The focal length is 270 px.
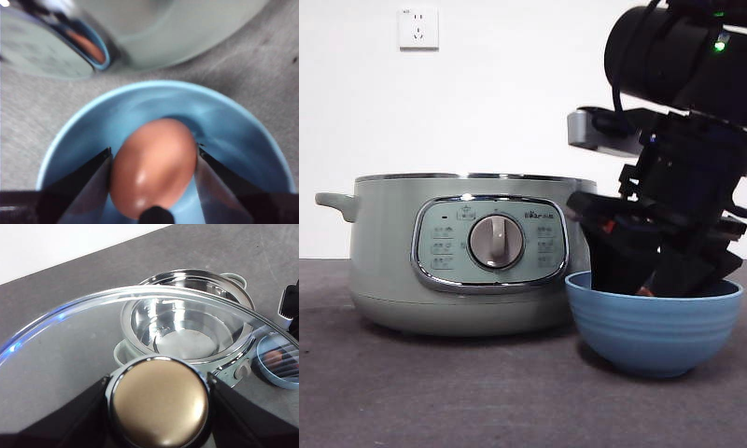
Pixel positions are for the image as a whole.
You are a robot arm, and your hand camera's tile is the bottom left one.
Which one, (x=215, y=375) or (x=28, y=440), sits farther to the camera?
(x=215, y=375)

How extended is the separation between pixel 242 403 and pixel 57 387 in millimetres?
501

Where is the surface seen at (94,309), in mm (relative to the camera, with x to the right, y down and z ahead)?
(-40, -20, 197)

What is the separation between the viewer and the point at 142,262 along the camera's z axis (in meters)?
0.814

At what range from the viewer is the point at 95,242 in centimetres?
86.5

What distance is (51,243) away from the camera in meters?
0.798

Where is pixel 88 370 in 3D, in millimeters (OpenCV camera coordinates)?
(-126, 72, 561)

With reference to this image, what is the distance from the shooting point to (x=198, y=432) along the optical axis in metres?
0.095

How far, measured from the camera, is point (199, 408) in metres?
0.098

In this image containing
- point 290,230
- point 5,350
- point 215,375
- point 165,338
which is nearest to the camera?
point 5,350

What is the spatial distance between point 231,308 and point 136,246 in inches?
29.11

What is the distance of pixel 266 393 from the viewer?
500 mm

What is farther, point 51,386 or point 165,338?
point 51,386

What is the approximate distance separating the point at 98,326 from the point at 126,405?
1.837 feet

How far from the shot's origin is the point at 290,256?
2.495 feet

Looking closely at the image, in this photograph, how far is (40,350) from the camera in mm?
616

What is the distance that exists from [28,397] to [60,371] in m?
0.074
